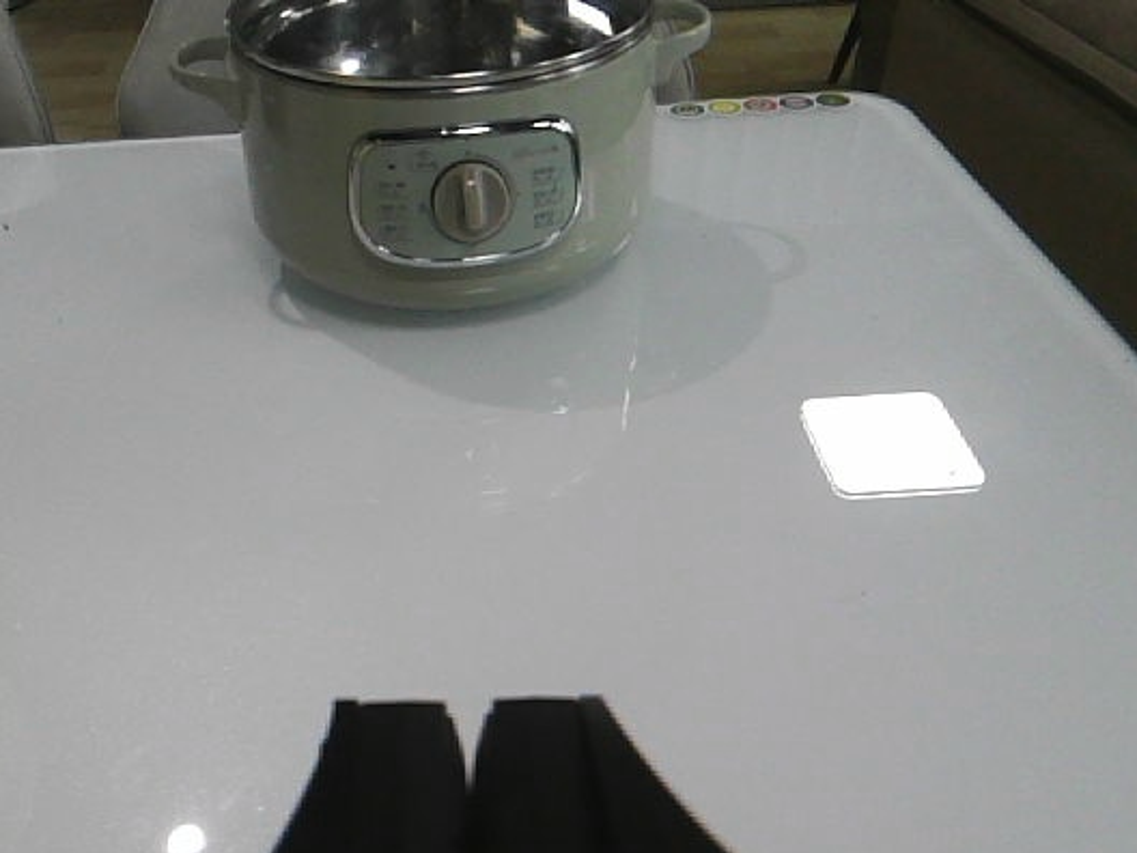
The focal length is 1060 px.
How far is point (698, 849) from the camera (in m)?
0.087
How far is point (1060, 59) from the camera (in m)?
1.210
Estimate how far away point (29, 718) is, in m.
0.419
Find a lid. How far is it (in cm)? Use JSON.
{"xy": [332, 42], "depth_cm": 64.7}
